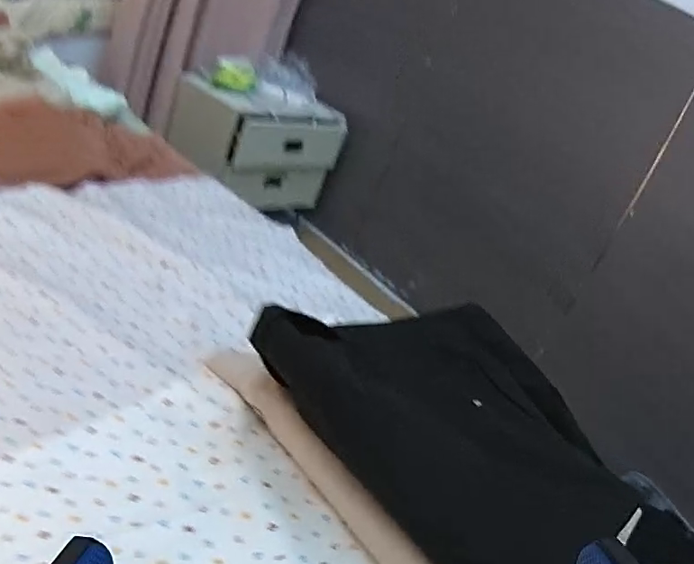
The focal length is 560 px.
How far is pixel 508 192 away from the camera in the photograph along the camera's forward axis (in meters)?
1.485

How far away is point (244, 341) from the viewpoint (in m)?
0.633

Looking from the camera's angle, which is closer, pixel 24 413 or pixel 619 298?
pixel 24 413

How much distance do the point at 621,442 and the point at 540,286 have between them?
480 mm

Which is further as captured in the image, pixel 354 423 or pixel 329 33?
pixel 329 33

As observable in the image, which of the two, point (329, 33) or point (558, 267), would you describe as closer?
point (558, 267)

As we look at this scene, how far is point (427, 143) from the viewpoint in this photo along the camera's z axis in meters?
1.642

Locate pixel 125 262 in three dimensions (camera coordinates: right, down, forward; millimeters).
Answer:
(-286, -32, 687)

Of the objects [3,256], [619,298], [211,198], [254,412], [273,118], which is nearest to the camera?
[254,412]

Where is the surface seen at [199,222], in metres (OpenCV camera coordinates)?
(-0.228, -0.096, 0.850)

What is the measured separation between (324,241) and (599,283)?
940 mm

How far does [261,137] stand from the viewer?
1573 mm

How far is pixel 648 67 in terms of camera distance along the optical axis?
1.165 m

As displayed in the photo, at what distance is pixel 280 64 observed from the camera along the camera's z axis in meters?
1.806

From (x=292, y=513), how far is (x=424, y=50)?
1.492m

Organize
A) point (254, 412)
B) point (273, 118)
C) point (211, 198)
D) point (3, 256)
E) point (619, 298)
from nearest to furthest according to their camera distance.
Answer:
1. point (254, 412)
2. point (3, 256)
3. point (211, 198)
4. point (619, 298)
5. point (273, 118)

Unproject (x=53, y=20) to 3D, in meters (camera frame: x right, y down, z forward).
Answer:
(-0.858, -0.830, 1.383)

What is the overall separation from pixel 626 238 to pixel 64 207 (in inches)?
48.22

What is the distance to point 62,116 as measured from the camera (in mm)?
866

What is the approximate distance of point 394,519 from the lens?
43.7cm

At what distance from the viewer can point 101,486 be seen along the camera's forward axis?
41.0cm

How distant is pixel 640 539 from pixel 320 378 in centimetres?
110.4

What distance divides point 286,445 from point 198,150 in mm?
1328
